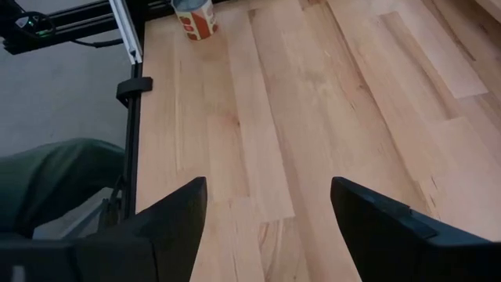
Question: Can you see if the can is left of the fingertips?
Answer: Yes

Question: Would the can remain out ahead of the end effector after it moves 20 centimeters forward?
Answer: Yes

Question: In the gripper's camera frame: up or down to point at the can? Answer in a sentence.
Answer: Move up in the image.

